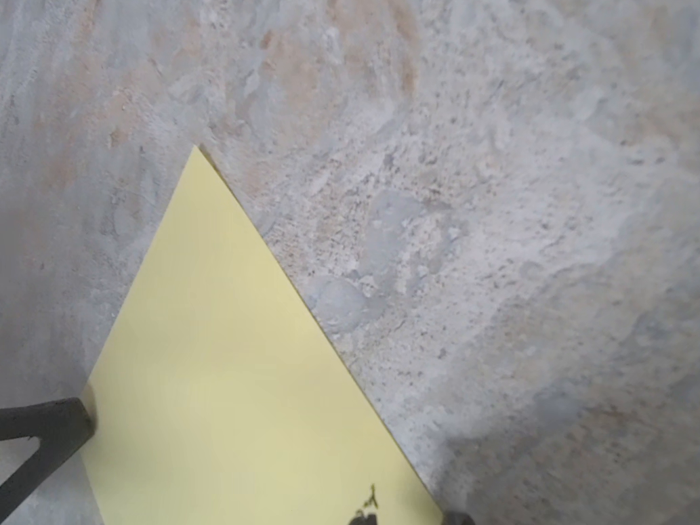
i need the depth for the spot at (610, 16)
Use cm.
Approximately 8.2 centimeters.

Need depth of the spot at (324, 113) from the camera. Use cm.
Looks like 13.0 centimeters.

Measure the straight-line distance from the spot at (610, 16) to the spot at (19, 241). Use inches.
Approximately 11.8 inches.

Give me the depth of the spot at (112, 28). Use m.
It's 0.210 meters away.

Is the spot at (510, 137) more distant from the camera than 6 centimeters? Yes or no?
yes

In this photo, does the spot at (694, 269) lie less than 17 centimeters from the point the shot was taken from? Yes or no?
yes

